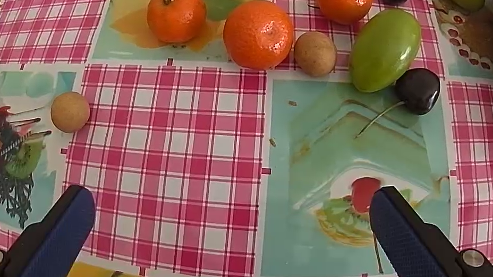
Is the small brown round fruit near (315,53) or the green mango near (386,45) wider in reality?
green mango

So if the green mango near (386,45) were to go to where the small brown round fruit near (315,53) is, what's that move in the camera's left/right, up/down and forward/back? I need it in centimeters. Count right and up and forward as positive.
(-4.0, -0.4, 0.9)

